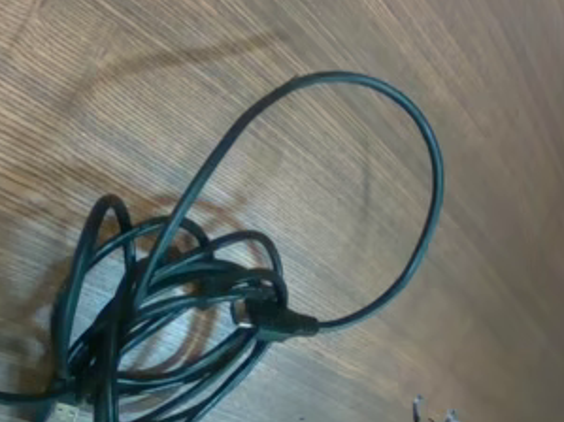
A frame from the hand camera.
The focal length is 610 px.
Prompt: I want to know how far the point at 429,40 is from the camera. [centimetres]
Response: 44.0 centimetres

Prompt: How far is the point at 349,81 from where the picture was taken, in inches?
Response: 15.5 inches

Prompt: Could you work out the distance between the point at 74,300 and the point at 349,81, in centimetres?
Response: 21.7 centimetres

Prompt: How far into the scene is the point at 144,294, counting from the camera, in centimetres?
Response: 29.3 centimetres

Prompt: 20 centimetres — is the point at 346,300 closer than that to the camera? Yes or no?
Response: no

